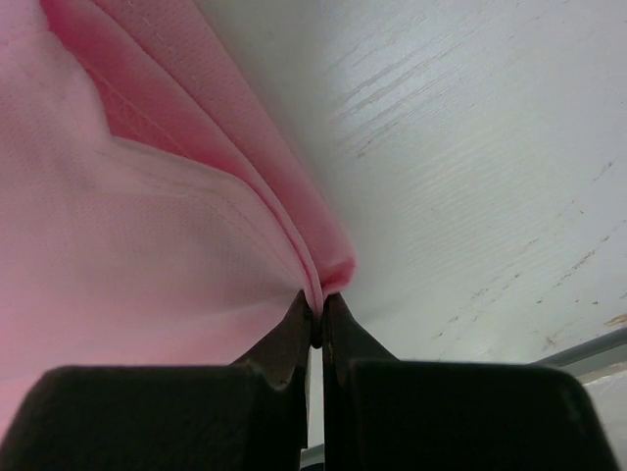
Checking: how far is the surface at [504, 73] from my camera right now? [m] 0.100 meters.
Is the surface at [444, 339] further back in the scene than the surface at [265, 163]? Yes.
Quick one: depth of the pink shirt seen at [127, 244]? [m] 0.124 meters.
Please identify which of the surface at [281, 130] and the surface at [24, 347] is nearest the camera. The surface at [281, 130].
Let me know the depth of the surface at [265, 36]. [m] 0.089 meters.
For this image, is the surface at [461, 118] less than 0.3 meters away from the camera? Yes.
How far is it from the surface at [461, 118] over to the pink shirt seen at [127, 244]? [m] 0.108 meters.
